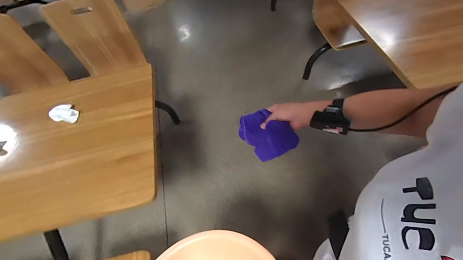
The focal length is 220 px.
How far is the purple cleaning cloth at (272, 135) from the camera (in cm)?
55.9
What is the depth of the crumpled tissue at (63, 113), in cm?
80.0
